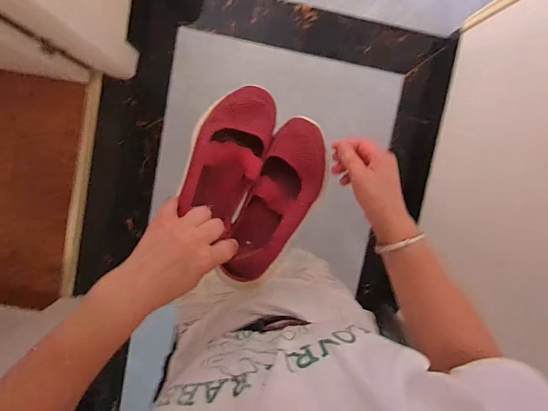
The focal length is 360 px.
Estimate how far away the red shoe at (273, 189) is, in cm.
46.5
